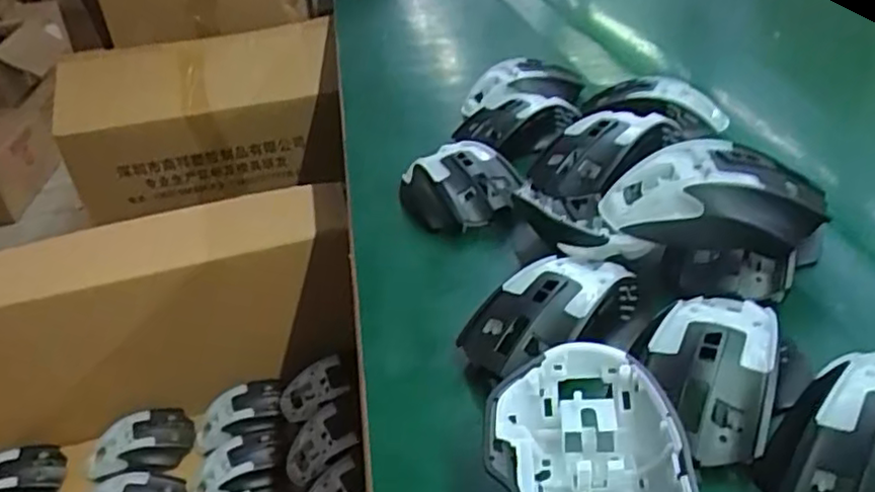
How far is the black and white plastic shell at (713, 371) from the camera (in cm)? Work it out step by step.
Edge pixels: (705, 297), (705, 467)
Real span ~ 7.6 cm
Apparent span = 467 - 297 = 170 px
Focal length ~ 690 px
Distance from the camera = focal length * real span / apparent span = 690 * 7.6 / 170 = 30.8 cm
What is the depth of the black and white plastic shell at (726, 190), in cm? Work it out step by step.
Edge pixels: (602, 196), (829, 220)
Real span ~ 12.5 cm
Apparent span = sqrt((829 - 602)**2 + (220 - 196)**2) = 228 px
Distance from the camera = focal length * real span / apparent span = 690 * 12.5 / 228 = 37.8 cm
